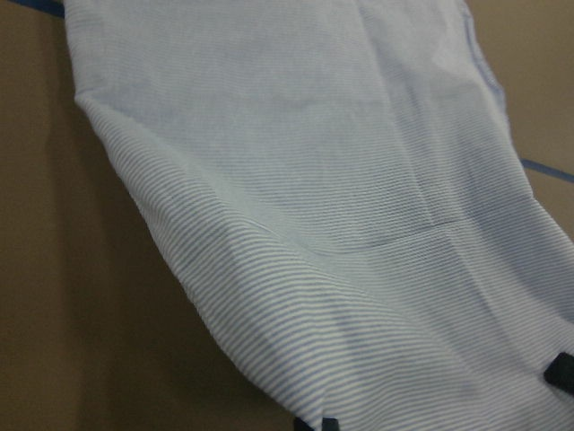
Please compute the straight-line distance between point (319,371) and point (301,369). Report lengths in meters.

0.008

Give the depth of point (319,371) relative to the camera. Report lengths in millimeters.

187

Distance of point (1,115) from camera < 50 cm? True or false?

true

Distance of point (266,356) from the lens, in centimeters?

20.6

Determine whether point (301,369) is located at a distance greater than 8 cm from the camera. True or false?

true

